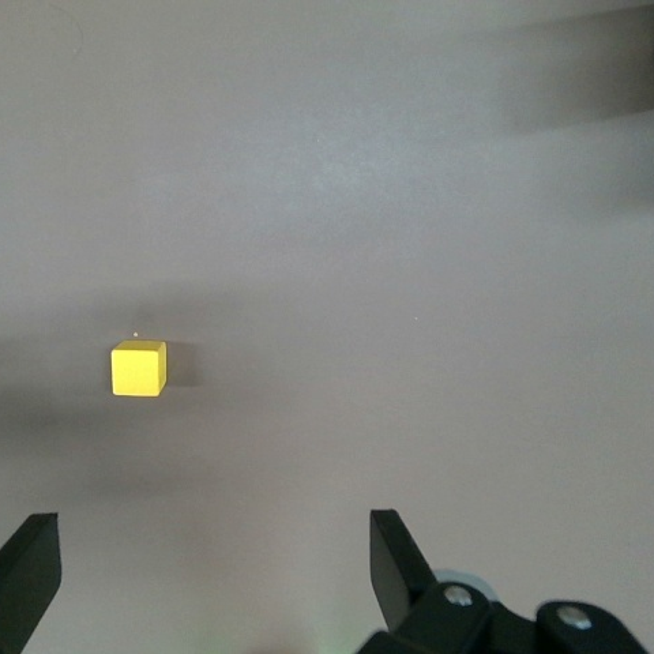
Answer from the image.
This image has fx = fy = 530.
1. So is the yellow block left of the fingers, or right of them? Tell me briefly.
Left, as far as I can tell.
2. Could you estimate how far the yellow block is from the camera? Answer in a sentence.
It's 0.540 m away.
